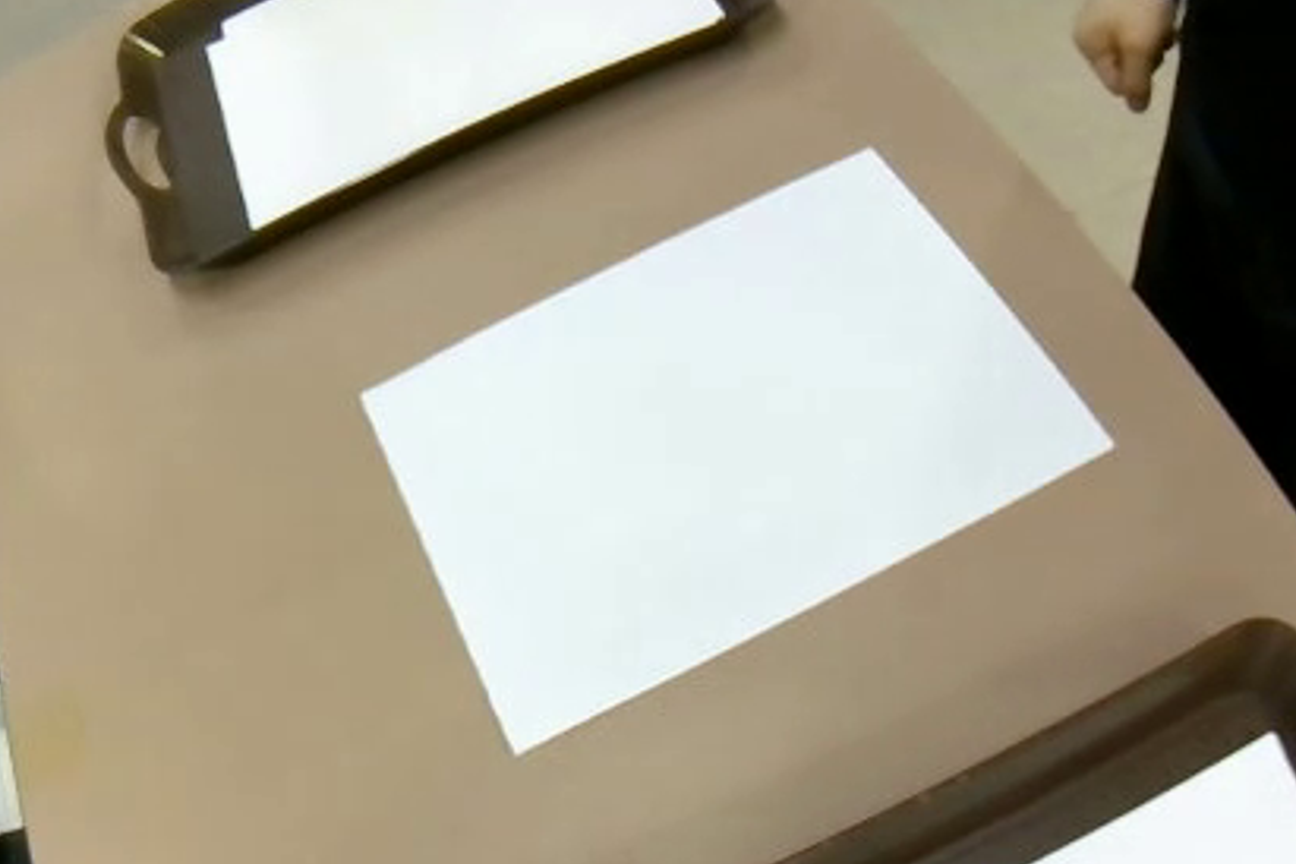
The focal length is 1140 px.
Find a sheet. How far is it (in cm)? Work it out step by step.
Position in the image: (685, 452)
Opposite edges: (436, 575), (994, 296)
Size in pixels = √((994 − 436)² + (575 − 296)²) = 624 px
True size ≈ 29.5 cm
Depth = focal length × true size ÷ size in pixels = 1140 × 29.5 ÷ 624 = 53.9 cm
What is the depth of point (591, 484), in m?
0.511
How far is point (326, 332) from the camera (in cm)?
57.9
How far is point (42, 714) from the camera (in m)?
0.527
